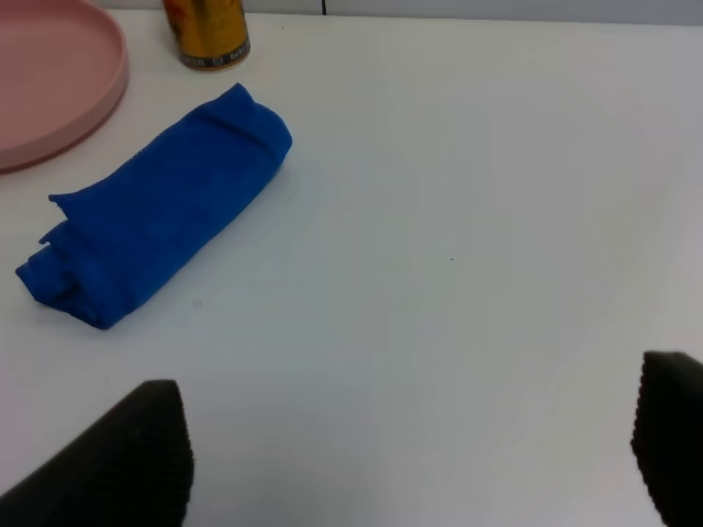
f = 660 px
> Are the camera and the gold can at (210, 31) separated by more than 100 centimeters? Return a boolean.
false
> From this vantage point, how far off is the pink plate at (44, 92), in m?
around 0.574 meters
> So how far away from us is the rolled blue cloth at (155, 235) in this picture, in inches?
around 16.8 inches
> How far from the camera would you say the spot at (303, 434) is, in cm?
around 37.9 centimeters
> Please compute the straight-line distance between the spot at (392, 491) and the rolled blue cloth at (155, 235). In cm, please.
around 21.6 centimeters
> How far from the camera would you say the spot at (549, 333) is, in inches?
around 16.3 inches
